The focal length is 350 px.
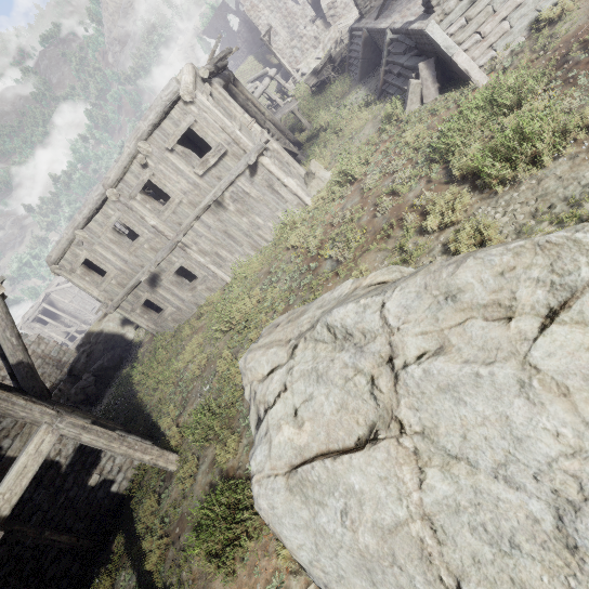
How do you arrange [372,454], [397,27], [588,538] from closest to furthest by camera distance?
[588,538], [372,454], [397,27]

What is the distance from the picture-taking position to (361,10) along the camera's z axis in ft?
57.8

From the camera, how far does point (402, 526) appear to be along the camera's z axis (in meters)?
3.04

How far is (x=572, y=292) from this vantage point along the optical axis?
2.47 metres

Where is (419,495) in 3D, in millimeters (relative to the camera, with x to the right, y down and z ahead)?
(1073, 1719, 2970)

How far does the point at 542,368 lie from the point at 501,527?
3.96 ft

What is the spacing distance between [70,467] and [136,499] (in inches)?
78.4

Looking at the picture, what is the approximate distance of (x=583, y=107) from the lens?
19.8 feet

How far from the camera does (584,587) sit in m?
2.12

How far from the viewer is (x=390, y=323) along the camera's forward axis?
3.49m

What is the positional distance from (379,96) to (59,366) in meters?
25.8

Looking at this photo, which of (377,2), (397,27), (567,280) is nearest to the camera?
(567,280)

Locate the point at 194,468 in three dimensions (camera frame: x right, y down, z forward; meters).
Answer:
(-2.32, 4.02, 8.07)

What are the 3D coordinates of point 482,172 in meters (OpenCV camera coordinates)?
(3.61, -2.34, 6.61)

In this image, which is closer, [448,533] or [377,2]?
[448,533]

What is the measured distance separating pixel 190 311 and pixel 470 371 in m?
13.9

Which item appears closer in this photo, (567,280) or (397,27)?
(567,280)

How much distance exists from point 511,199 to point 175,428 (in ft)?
32.2

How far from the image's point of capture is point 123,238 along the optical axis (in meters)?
13.4

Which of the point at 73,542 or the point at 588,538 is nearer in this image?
the point at 588,538

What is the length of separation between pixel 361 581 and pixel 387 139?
36.4ft

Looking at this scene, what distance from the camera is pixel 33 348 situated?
23652mm

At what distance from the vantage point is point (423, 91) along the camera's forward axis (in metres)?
10.5
